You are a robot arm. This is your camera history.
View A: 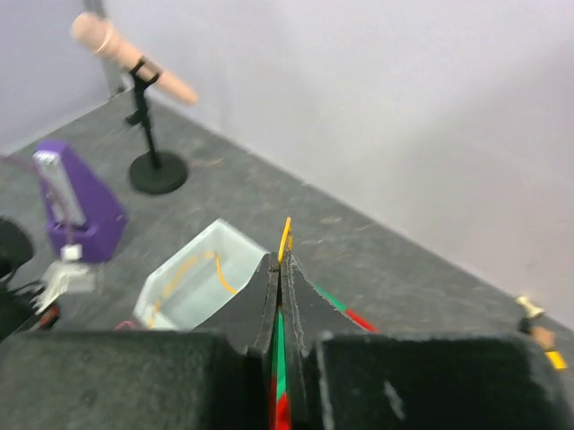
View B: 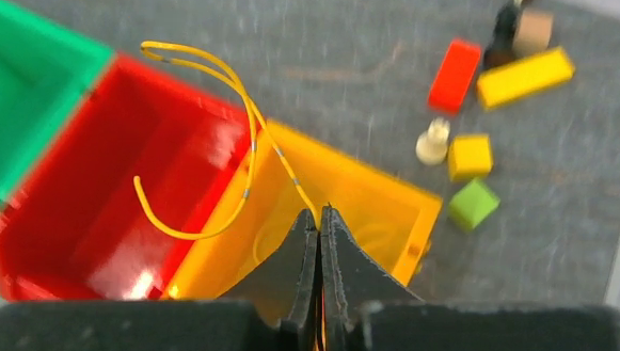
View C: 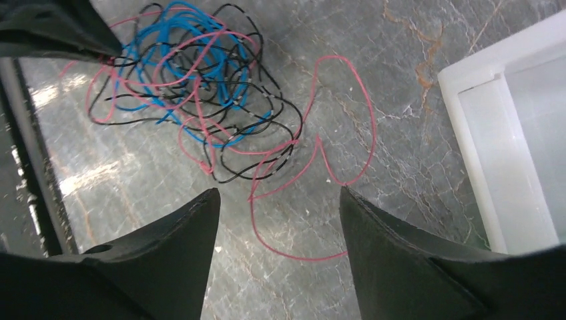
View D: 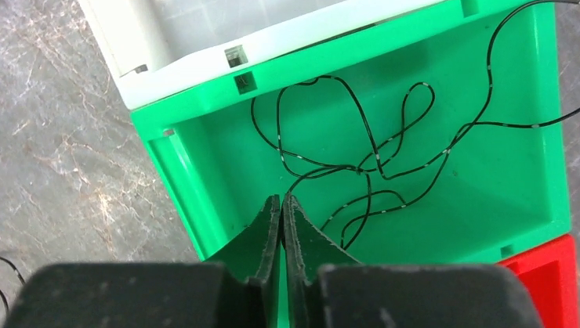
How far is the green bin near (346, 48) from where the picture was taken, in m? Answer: Somewhere near 0.124 m.
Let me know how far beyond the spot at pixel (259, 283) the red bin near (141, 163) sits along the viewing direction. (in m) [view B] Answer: Just about 0.289 m.
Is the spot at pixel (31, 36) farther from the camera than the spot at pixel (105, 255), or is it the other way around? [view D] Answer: I'd go with the spot at pixel (105, 255).
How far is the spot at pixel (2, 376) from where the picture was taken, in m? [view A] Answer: About 0.032 m from the camera.
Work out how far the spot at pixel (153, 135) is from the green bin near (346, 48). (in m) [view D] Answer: They're about 0.094 m apart.
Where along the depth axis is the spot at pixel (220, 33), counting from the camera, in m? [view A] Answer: About 0.696 m.
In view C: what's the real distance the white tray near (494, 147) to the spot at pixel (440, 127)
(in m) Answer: Around 0.044 m, point to point.
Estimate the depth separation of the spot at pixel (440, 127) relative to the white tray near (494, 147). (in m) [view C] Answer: 0.041 m farther.
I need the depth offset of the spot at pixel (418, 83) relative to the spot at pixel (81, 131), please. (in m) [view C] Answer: My estimate is -0.056 m.
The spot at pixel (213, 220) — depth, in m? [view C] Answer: 0.135 m from the camera.
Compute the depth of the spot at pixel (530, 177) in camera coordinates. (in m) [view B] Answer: Estimated at 0.350 m.
